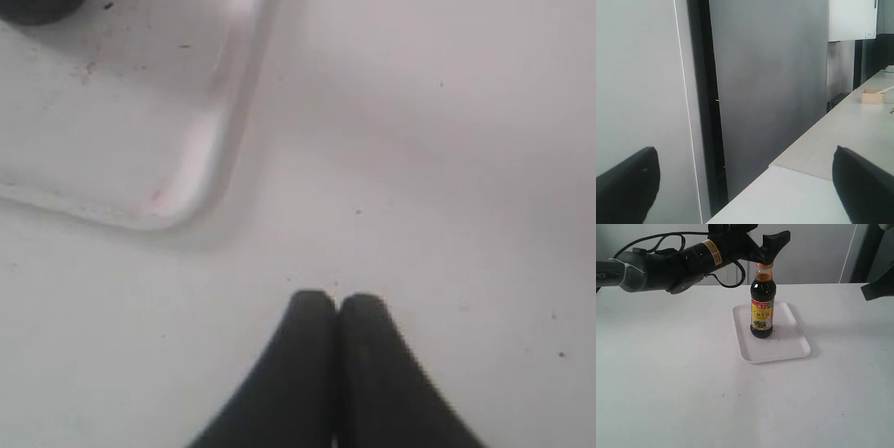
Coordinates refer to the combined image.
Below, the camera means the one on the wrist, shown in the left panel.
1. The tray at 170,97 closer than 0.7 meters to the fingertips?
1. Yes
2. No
1
